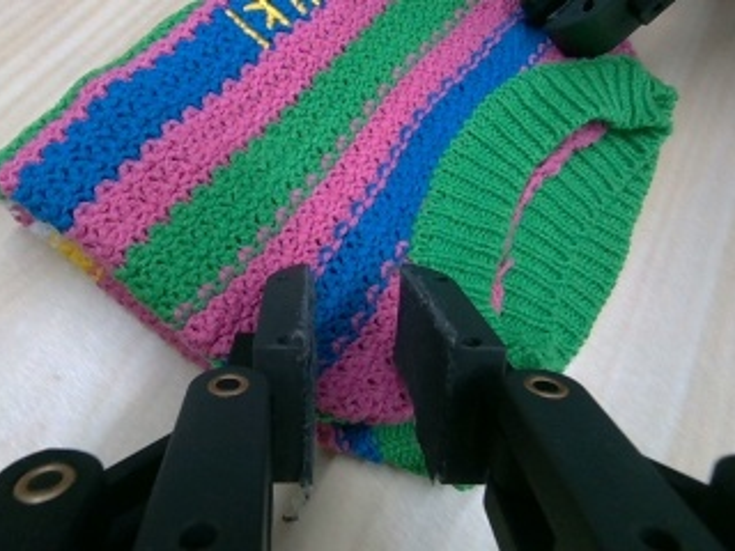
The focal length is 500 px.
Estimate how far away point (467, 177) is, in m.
0.109
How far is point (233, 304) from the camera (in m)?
0.091
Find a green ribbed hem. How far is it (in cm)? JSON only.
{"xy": [570, 244], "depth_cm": 11.9}
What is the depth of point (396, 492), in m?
0.113
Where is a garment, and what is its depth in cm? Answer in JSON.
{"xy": [347, 136], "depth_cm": 10.7}
